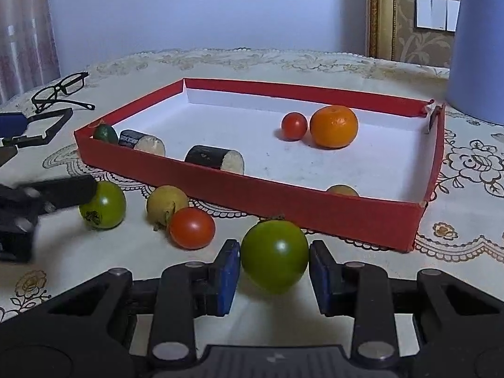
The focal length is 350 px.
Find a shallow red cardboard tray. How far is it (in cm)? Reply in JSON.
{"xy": [259, 197], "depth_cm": 22.3}
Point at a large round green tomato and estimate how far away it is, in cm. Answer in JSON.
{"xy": [274, 255], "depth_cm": 13.0}
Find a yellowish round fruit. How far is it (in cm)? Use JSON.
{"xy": [166, 204], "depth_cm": 21.8}
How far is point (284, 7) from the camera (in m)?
0.99
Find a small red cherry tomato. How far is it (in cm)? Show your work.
Position in the image: (293, 125)
Opposite edges: (294, 112), (294, 141)
Size in pixels = 141 − 112 = 29 px
True size ≈ 2.8 cm
Distance from the camera = focal length × true size ÷ size in pixels = 350 × 2.8 ÷ 29 = 33.8 cm
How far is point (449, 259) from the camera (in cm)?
18.9
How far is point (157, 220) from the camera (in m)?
0.22
